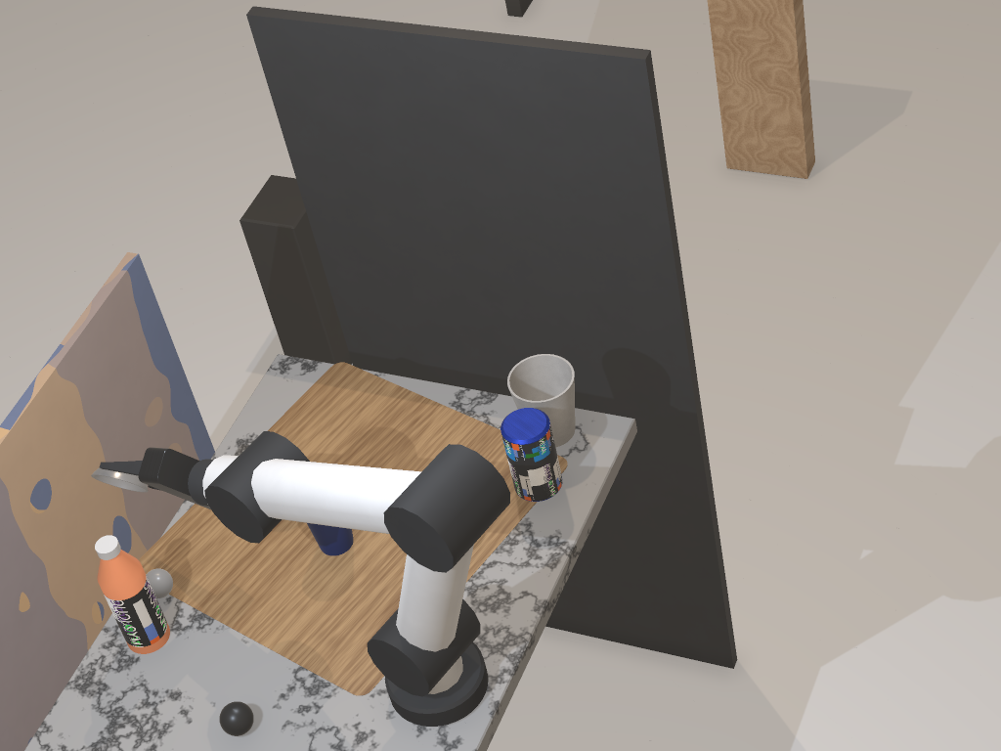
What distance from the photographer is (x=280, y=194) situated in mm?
4011

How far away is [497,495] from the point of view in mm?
2273

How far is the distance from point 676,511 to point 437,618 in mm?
954

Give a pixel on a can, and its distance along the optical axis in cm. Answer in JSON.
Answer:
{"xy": [532, 454], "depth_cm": 274.4}

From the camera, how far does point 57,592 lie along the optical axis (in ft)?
9.946

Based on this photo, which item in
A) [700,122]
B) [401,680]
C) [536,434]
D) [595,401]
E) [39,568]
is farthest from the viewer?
[700,122]

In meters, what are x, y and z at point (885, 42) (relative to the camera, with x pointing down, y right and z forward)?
(-0.748, 0.865, 4.708)

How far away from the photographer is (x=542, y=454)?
275.1cm

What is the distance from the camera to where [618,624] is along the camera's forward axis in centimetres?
360.6

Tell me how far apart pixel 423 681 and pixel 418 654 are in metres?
0.036

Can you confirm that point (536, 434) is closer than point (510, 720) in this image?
Yes

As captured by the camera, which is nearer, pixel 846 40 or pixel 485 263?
pixel 485 263

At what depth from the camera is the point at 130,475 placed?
2784 mm

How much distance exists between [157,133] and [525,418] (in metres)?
2.404

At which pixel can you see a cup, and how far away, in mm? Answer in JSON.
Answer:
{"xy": [546, 391], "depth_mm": 2898}

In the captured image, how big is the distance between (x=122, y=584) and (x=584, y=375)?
2.745 feet

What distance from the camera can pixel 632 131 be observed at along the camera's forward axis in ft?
9.071

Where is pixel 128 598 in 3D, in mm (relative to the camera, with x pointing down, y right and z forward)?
(284, -473, 2664)

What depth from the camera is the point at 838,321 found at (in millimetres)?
4112
